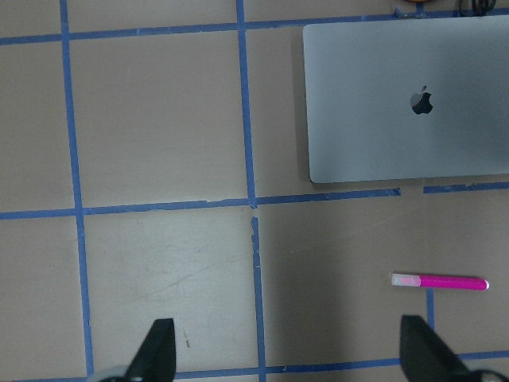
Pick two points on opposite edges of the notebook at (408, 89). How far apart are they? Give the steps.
Physical size ≈ 21.2 cm
Edges: (405, 20), (413, 177)
Apparent size = √((413 − 405)² + (177 − 20)²) = 157 px
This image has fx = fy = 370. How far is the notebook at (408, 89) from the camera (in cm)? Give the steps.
Depth = focal length × physical size ÷ apparent size = 370 × 21.2 ÷ 157 = 50.0 cm
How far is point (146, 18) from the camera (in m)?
0.500
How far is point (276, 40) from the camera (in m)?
0.503
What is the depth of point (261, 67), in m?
0.504
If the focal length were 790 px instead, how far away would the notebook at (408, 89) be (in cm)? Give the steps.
Depth = focal length × physical size ÷ apparent size = 790 × 21.2 ÷ 157 = 106.7 cm
